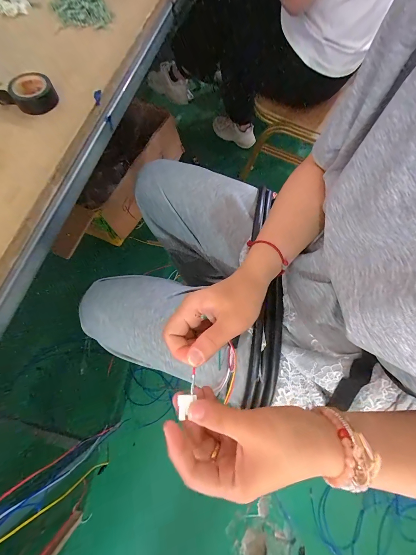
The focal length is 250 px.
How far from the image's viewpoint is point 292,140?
0.845 meters

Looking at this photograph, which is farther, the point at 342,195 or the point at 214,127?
the point at 214,127

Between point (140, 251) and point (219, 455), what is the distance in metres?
0.901

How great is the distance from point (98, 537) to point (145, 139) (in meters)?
1.485

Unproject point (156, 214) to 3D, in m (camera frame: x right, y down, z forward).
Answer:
(-0.103, -0.127, 0.488)

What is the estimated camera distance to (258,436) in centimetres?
18.9

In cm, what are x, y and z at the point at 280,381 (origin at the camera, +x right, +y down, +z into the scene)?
(10.3, 14.7, 35.8)

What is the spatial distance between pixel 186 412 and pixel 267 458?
2.72 inches

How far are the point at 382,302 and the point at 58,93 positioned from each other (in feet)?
1.356

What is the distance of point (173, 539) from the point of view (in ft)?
2.613

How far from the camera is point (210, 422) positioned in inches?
7.94

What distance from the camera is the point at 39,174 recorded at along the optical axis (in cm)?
26.6

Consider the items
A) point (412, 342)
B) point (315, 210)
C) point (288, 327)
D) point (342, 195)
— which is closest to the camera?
point (412, 342)

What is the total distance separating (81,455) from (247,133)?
4.467 ft

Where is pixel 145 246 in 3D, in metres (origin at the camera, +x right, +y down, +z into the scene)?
(-0.260, -0.133, 1.031)

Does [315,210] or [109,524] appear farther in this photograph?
[109,524]

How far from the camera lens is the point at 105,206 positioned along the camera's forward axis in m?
0.808

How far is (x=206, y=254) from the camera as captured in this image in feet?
1.606

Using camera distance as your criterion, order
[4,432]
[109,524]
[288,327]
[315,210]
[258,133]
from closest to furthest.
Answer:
[315,210] < [288,327] < [4,432] < [109,524] < [258,133]

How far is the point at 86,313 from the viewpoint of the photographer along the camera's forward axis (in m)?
0.378

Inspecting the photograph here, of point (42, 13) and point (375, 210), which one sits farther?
point (42, 13)

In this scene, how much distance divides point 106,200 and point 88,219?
0.086 meters

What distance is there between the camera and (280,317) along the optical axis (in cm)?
35.7
